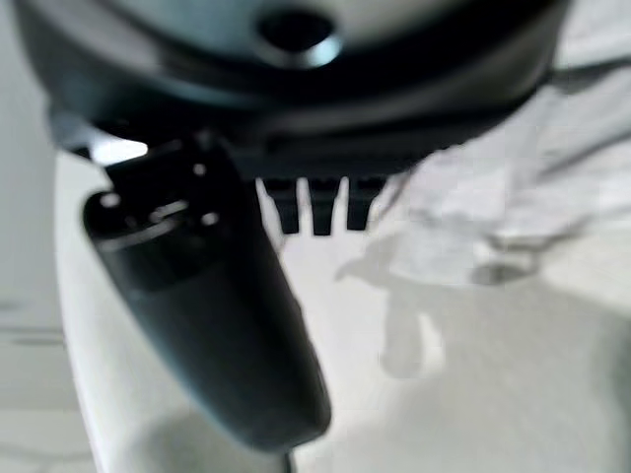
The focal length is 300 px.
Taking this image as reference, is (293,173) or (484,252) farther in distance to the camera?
(484,252)

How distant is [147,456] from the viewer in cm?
29.5

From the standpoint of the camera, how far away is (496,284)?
24.9 centimetres

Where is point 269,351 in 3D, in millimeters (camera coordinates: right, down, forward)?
(-10, 23, 66)

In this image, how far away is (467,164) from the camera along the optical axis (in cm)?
21.8

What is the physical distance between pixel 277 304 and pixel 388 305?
0.28 m

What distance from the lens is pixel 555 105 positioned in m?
0.19

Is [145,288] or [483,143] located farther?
[483,143]

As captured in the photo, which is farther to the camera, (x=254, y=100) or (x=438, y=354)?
(x=438, y=354)

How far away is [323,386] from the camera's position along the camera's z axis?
0.284 ft

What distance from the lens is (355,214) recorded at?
159mm

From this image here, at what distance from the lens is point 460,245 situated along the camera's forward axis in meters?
0.25

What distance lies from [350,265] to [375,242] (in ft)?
0.17

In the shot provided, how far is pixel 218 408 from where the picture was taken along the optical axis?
70mm

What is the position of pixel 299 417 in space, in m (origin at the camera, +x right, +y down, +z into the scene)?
(-0.004, 0.044, 0.077)

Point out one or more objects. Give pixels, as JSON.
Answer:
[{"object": "garment", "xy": [513, 187]}]

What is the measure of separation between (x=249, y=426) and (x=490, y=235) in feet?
0.72

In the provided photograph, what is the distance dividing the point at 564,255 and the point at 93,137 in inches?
10.48
